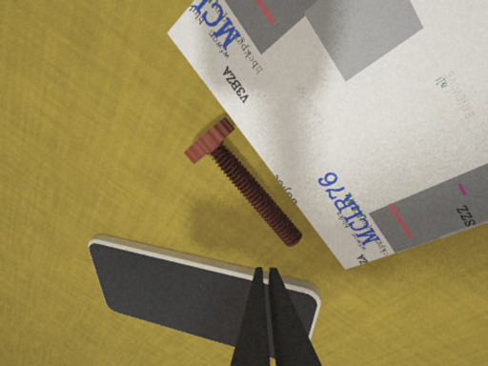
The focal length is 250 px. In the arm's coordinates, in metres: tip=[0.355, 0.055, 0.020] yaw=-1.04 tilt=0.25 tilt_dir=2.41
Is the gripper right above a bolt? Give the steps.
Bolt: pixel (243, 180)
Spot straight below the gripper: (274, 238)
Error right in the picture ≈ -0.015 m
Error up in the picture ≈ 0.042 m
Picture right, in the arm's axes = (cos(yaw), sin(yaw)) = (cos(-1.04), sin(-1.04)) = (0.506, -0.862)
Picture up, in the arm's axes = (-sin(yaw), cos(yaw)) = (0.862, 0.506)
Move = error right · picture right + error up · picture up = -0.015 · (0.506, -0.862) + 0.042 · (0.862, 0.506) = (0.029, 0.034) m
Target = tip + move = (0.355, 0.055) + (0.029, 0.034) = (0.384, 0.089) m
Distance to move = √(0.029² + 0.034²) = 0.045 m
Lined up (within 0.02 m)? 0.045 ≥ 0.02, so no
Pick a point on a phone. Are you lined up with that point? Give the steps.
Phone: pixel (188, 290)
Spot straight below the gripper: (274, 238)
Error right in the picture ≈ -0.054 m
Error up in the picture ≈ -0.050 m
Picture right, in the arm's axes = (cos(yaw), sin(yaw)) = (cos(-1.04), sin(-1.04)) = (0.506, -0.862)
Picture up, in the arm's axes = (-sin(yaw), cos(yaw)) = (0.862, 0.506)
Move = error right · picture right + error up · picture up = -0.054 · (0.506, -0.862) + (-0.050) · (0.862, 0.506) = (-0.070, 0.021) m
Target = tip + move = (0.355, 0.055) + (-0.070, 0.021) = (0.285, 0.076) m
Distance to move = √((-0.070)² + 0.021²) = 0.073 m
Lined up (within 0.02 m)? 0.073 ≥ 0.02, so no
